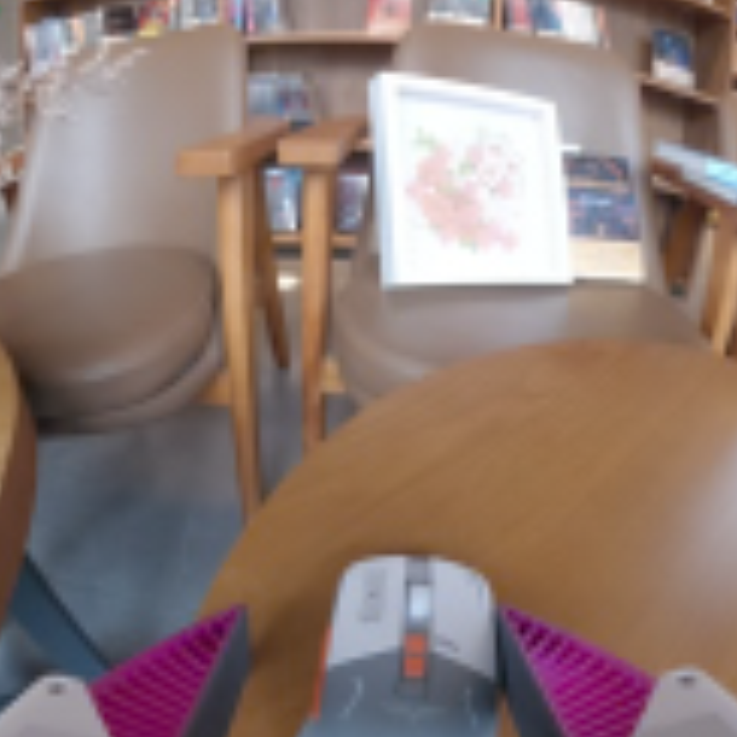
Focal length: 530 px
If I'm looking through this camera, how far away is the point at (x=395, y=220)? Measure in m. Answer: 0.654m
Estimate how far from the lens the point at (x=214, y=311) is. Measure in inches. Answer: 27.3in
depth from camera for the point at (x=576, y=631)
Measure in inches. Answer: 7.6in
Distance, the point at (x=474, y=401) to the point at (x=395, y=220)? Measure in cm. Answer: 38.8cm
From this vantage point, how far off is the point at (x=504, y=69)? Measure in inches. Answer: 30.7in
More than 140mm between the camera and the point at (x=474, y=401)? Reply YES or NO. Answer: YES
